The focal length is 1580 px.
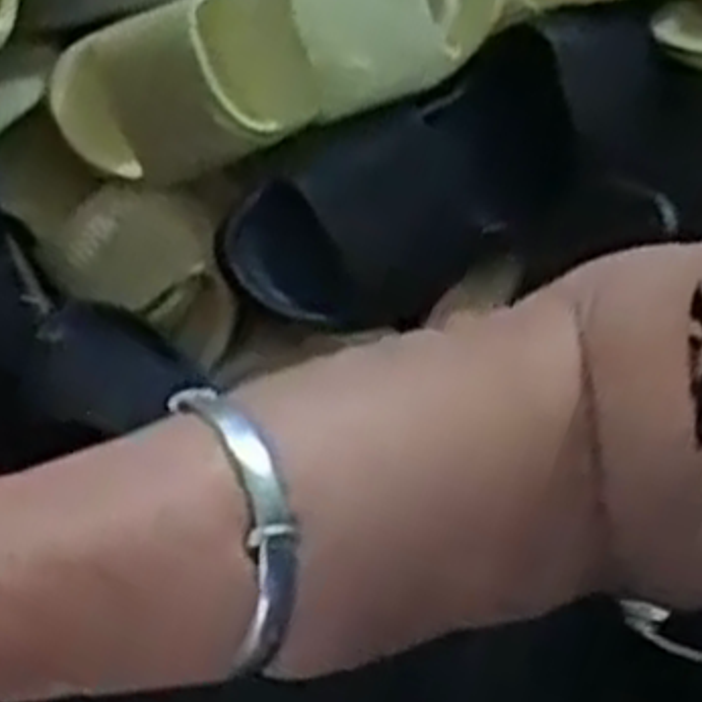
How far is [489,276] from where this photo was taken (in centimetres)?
104.0

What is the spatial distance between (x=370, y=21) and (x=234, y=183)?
13.4 centimetres

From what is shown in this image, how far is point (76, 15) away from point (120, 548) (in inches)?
30.56

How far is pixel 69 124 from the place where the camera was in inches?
38.88

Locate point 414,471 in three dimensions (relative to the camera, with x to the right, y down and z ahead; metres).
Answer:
(0.014, 0.026, 0.341)

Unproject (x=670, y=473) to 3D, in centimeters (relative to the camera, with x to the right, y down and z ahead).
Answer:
(7.0, 2.8, 36.0)

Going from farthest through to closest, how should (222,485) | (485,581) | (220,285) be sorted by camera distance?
(220,285) → (485,581) → (222,485)

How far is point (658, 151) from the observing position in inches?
41.36

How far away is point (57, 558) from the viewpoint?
11.60 inches

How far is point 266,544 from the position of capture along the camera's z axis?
33.0 cm

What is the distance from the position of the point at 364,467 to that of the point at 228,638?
48 millimetres

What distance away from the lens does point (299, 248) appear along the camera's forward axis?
952mm

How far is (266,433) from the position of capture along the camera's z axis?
13.41 inches

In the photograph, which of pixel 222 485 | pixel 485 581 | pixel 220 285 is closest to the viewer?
pixel 222 485

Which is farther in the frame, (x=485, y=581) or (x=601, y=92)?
(x=601, y=92)

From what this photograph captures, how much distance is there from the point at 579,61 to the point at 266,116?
0.627 ft

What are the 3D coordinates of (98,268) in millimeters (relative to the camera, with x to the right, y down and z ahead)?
(-165, -54, 1034)

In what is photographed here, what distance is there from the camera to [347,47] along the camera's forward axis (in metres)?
0.953

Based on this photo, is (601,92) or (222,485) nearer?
(222,485)

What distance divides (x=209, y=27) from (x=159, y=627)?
26.79 inches

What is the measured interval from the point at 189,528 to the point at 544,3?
2.402 feet

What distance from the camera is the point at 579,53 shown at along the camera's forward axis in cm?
100.1
